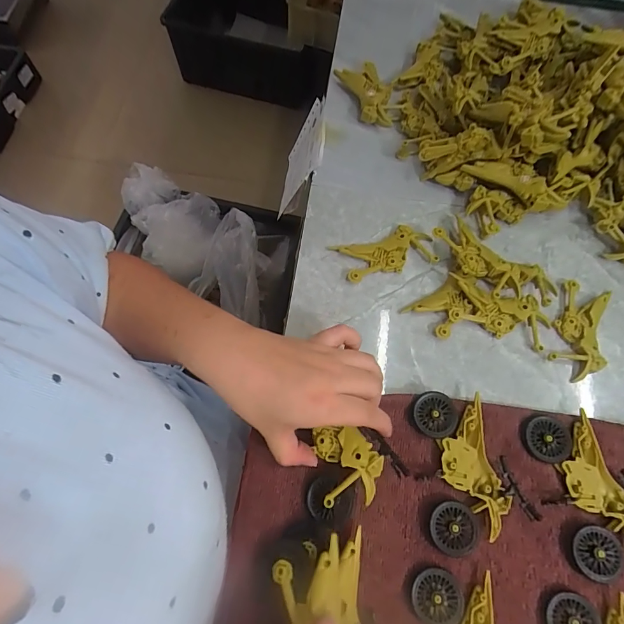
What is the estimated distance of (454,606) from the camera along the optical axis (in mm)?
280

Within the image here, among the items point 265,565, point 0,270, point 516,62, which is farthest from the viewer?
point 516,62

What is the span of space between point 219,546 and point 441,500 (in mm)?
171

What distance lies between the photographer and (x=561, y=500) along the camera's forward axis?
1.034 feet

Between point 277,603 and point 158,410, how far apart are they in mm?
158

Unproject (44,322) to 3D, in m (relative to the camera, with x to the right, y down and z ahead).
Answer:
(-0.149, 0.006, 0.220)

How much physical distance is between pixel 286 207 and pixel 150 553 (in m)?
0.409

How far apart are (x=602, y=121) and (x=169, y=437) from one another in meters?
0.499

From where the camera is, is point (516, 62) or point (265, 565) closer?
point (265, 565)

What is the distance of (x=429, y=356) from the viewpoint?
0.367 metres

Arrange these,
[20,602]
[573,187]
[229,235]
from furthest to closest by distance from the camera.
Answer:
[229,235] → [573,187] → [20,602]

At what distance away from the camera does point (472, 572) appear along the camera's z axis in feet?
0.964

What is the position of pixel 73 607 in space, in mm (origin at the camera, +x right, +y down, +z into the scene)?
(-107, 132, 176)

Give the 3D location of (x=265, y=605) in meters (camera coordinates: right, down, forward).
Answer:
(-0.032, 0.204, 0.273)

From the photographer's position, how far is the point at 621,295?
1.304ft

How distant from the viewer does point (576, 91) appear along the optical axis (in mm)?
404

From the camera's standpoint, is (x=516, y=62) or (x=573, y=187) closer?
(x=573, y=187)

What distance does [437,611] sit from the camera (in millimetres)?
280

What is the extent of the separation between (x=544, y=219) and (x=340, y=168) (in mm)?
230

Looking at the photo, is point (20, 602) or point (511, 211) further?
point (511, 211)

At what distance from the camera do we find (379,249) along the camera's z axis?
40.2cm

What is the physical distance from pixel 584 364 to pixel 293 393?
283mm

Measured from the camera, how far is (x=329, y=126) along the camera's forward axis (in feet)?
1.565
